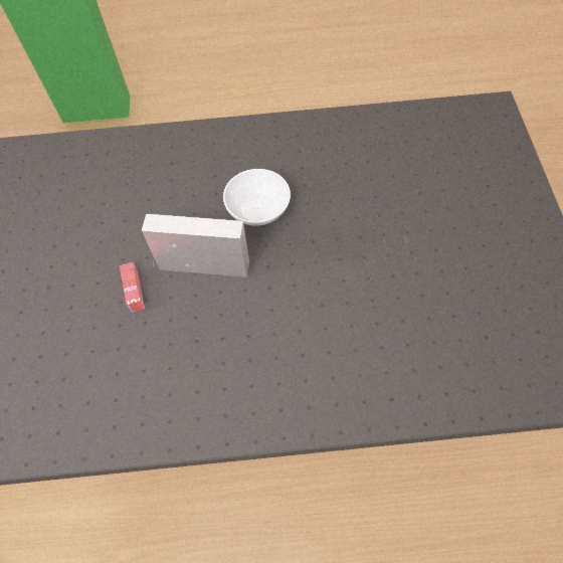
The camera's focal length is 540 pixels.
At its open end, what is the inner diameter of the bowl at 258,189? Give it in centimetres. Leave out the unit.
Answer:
9.9
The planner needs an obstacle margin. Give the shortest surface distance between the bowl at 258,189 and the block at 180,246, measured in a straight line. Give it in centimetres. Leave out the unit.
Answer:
4.4
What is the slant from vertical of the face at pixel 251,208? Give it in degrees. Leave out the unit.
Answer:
90
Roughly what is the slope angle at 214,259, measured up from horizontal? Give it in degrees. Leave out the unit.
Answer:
90
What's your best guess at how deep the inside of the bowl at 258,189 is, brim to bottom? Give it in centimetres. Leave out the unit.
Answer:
3.4
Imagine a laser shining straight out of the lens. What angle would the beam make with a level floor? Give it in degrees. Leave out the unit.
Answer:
62
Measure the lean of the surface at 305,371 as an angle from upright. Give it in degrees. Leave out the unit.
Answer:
90
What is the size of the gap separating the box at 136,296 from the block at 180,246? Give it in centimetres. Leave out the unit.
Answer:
3.3
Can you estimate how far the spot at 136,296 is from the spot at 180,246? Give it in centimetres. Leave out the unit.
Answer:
9.7
